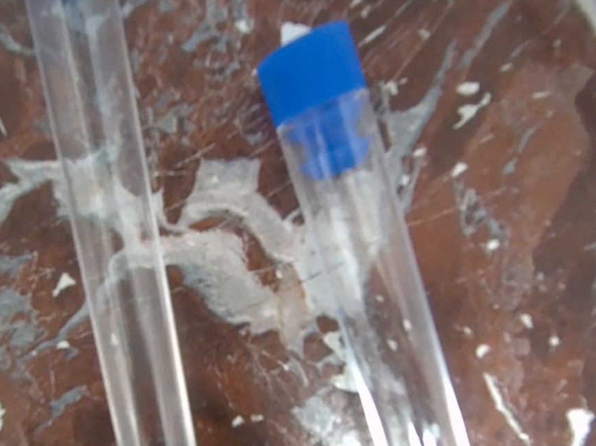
Tell me the distance between the camera and the marble bench at (594, 379).
1. 5.8 cm 2. 3.2 cm 3. 1.7 cm 4. 10.5 cm
4

What's the distance between the blue-capped test tube at (116, 249) and the marble bench at (594, 379)?
1. 6.8 cm 2. 18.8 cm 3. 9.6 cm 4. 13.4 cm
3

Looking at this photo, what's the depth of the point at (451, 382)?
1. 17.6 cm 2. 5.6 cm 3. 9.9 cm
3

Give me the depth of the blue-capped test tube at (116, 249).
1. 16.5 cm 2. 4.3 cm 3. 2.2 cm 4. 8.4 cm
4

